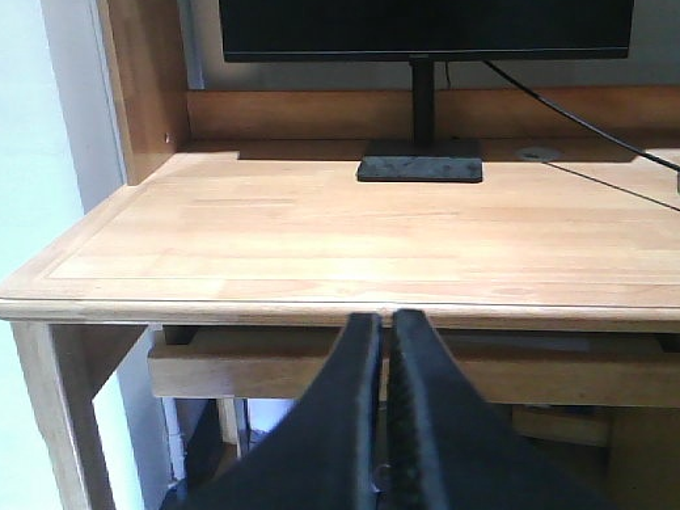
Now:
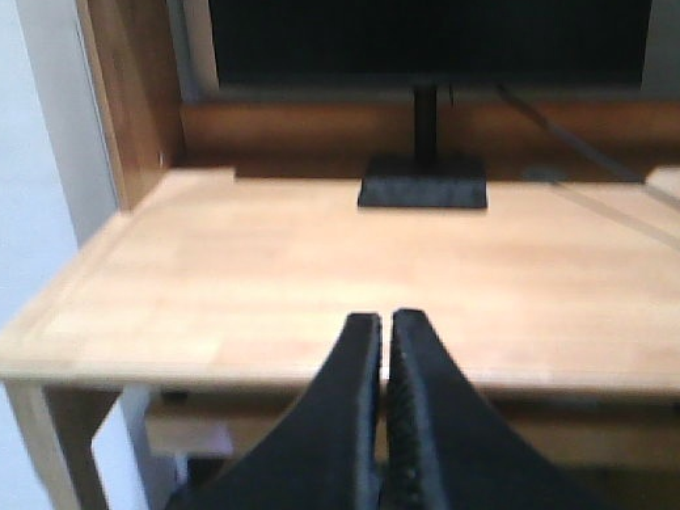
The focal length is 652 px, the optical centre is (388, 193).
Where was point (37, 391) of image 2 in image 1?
[43, 329]
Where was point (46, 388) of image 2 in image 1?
[53, 327]
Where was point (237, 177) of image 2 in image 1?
[241, 158]
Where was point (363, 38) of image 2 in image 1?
[362, 15]
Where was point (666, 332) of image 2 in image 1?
[653, 271]
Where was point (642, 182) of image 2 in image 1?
[633, 159]
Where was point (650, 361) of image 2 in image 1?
[637, 293]
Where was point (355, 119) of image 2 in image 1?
[355, 105]
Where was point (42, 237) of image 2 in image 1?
[51, 209]
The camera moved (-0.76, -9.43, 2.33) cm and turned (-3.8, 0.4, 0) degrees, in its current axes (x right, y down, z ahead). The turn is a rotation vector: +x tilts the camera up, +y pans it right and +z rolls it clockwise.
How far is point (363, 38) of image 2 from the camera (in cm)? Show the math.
In image 1: (362, 15)
Lens distortion: small
Corrected for the turn = (362, 15) rotated by (3.8, -0.4, 0) degrees = (357, -32)
Parallax in y = -32 - 38 = -70 px
Pixels from centre = -32 - 193 = -225 px
Depth = (focal length * move down - pixels from centre * move ahead) / parallax = (652 * (-9.43) - (-225) * 2.33) / (-70) = (-6148.36 - (-524.25)) / (-70) = -5624.11 / (-70) = 80.3 cm
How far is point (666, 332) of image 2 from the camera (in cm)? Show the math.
In image 1: (653, 271)
Lens distortion: small
Corrected for the turn = (653, 271) rotated by (3.8, -0.4, 0) degrees = (646, 227)
Parallax in y = 227 - 332 = -105 px
Pixels from centre = 227 - 193 = 34 px
Depth = (focal length * move down - pixels from centre * move ahead) / parallax = (652 * (-9.43) - 34 * 2.33) / (-105) = (-6148.36 - 79.22) / (-105) = -6227.58 / (-105) = 59.3 cm
